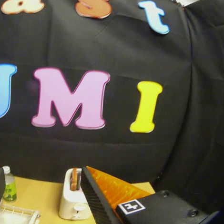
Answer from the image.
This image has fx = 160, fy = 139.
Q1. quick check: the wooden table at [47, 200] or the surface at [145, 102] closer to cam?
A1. wooden table at [47, 200]

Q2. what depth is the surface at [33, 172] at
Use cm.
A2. 70.0

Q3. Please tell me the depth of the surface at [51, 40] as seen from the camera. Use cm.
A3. 61.6

